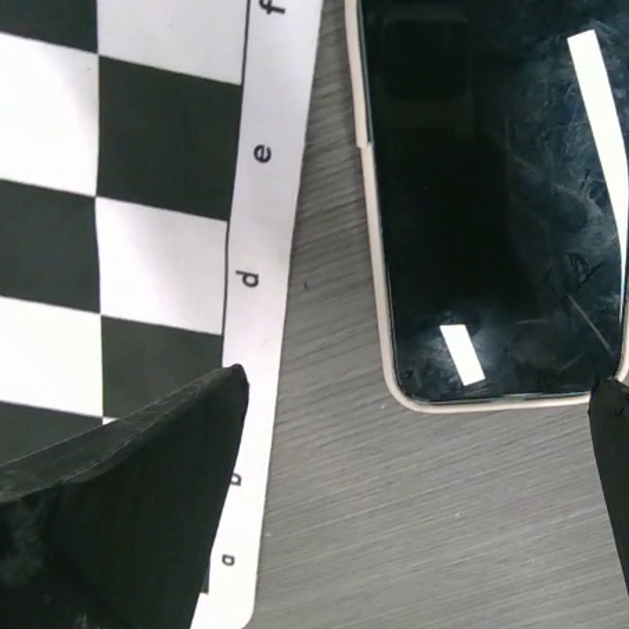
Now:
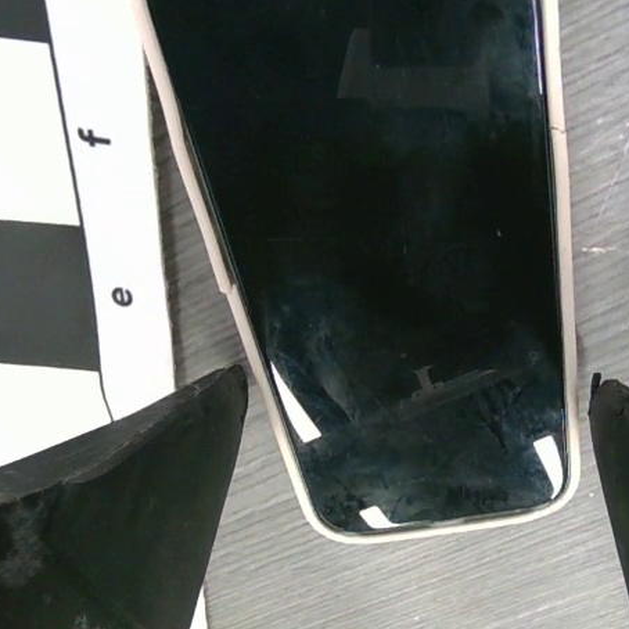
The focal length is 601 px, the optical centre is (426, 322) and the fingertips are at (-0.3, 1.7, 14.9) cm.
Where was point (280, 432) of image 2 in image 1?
[381, 298]
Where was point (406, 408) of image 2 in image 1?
[493, 278]
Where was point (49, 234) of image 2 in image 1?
[213, 90]
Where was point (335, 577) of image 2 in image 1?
[391, 461]
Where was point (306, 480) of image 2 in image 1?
[395, 345]
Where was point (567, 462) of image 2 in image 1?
[622, 347]
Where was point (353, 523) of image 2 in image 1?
[427, 391]
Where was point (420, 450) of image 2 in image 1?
[497, 322]
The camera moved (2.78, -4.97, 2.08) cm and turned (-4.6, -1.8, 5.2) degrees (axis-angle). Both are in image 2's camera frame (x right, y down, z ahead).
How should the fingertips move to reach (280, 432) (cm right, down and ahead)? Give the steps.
Same point in image 1: (381, 298)
Lens distortion: small
Without the rotation = (381, 298) rotated by (4.6, 1.8, -5.2) degrees = (396, 253)
Disparity in y = 253 - 432 = -179 px
Pixels from centre = 253 - 322 = -69 px
Depth = (focal length × move down - pixels from centre × move ahead) / disparity = (601 × (-4.97) - (-69) × 2.08) / (-179) = (-2986.97 - (-143.52)) / (-179) = -2843.45 / (-179) = 15.9 cm
Right of the camera = (x - centre x) × depth / focal length = (280 - 426) × 15.9 / 601 = -3.9 cm
Down from the camera = (y - centre y) × depth / focal length = (432 - 322) × 15.9 / 601 = 2.9 cm
Offset = (right, down, depth) - fingertips = (-3.9, 2.9, 15.9) - (-0.3, 1.7, 14.9) = (-3.6, 1.2, 1.0) cm
Would the fingertips close on that exact spot? maybe
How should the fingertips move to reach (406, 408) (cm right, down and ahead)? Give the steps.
Same point in image 1: (493, 278)
Lens distortion: small
Without the rotation = (493, 278) rotated by (4.6, 1.8, -5.2) degrees = (506, 222)
Disparity in y = 222 - 408 = -186 px
Pixels from centre = 222 - 322 = -100 px
Depth = (focal length × move down - pixels from centre × move ahead) / disparity = (601 × (-4.97) - (-100) × 2.08) / (-186) = (-2986.97 - (-208)) / (-186) = -2778.97 / (-186) = 14.9 cm
Right of the camera = (x - centre x) × depth / focal length = (406 - 426) × 14.9 / 601 = -0.5 cm
Down from the camera = (y - centre y) × depth / focal length = (408 - 322) × 14.9 / 601 = 2.1 cm
Offset = (right, down, depth) - fingertips = (-0.5, 2.1, 14.9) - (-0.3, 1.7, 14.9) = (-0.2, 0.4, 0.0) cm
Would the fingertips close on that exact spot? yes
